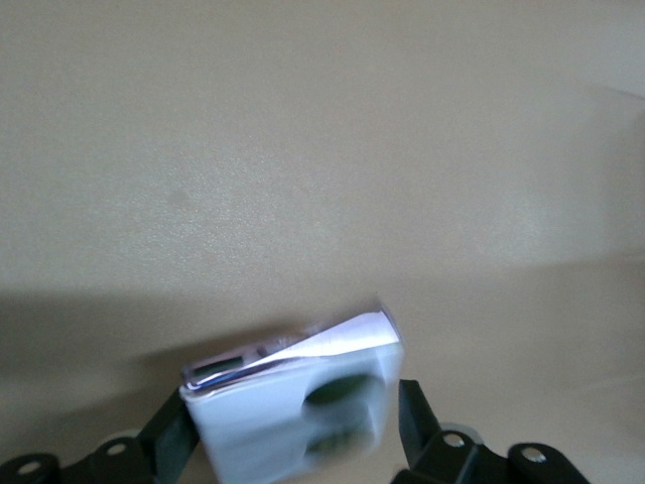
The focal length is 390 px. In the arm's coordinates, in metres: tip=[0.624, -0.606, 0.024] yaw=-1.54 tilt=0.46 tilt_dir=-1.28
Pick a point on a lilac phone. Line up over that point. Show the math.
Lilac phone: pixel (292, 403)
Going straight down, the gripper lands at: (301, 394)
Gap right in the image ~ -0.011 m
Gap up in the image ~ 0.004 m
Image right, in the arm's axes = (cos(yaw), sin(yaw)) = (cos(-1.54), sin(-1.54)) = (0.031, -1.000)
Image up, in the arm's axes = (-sin(yaw), cos(yaw)) = (1.000, 0.031)
Move = gap right * image right + gap up * image up = -0.011 * (0.031, -1.000) + 0.004 * (1.000, 0.031) = (0.004, 0.011) m
Target = tip + move = (0.624, -0.606) + (0.004, 0.011) = (0.628, -0.595) m
Distance to move = sqrt(0.004**2 + 0.011**2) = 0.012 m
Lined up before moving (within 0.02 m)? 0.012 < 0.02, so yes
